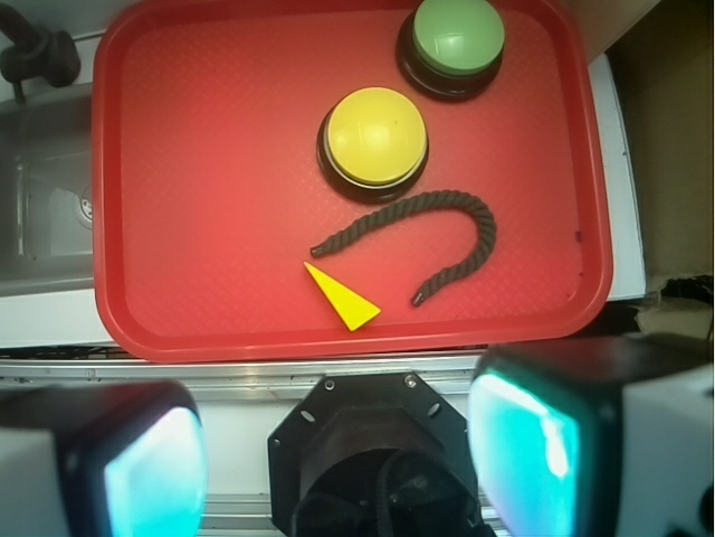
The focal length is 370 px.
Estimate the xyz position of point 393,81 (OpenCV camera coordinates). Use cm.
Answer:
(4.6, -16.3, 30.6)

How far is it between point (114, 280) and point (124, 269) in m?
0.01

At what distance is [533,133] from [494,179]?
0.06 meters

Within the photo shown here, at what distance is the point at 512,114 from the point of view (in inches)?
12.08

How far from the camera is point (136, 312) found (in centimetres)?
29.6

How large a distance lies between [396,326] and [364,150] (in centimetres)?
13.8

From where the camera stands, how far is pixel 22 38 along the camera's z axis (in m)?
0.28

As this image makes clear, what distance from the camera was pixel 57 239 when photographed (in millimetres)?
309

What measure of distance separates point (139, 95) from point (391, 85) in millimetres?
216

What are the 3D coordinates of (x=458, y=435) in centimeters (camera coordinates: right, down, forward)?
(8.8, 11.9, 26.7)

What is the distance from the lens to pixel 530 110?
308 mm

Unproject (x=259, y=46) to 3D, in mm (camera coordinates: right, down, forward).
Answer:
(-68, -194, 306)

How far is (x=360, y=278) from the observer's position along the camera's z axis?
0.30 metres

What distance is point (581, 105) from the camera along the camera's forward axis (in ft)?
0.98

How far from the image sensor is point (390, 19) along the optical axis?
309 millimetres

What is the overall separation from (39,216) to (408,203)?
32.2 centimetres

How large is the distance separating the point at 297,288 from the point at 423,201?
12.2 cm

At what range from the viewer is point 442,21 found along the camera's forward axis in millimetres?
280
